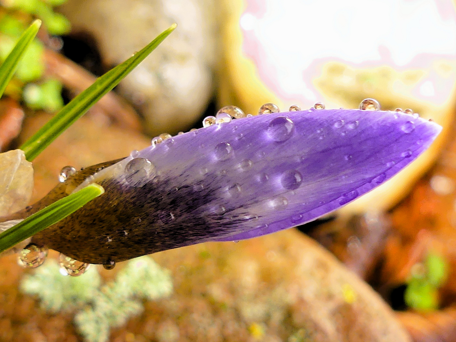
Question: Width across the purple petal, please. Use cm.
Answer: 1.0 centimeters

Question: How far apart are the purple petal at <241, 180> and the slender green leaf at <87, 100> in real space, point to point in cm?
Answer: 2.0 centimeters

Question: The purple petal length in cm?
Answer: 3.4 centimeters

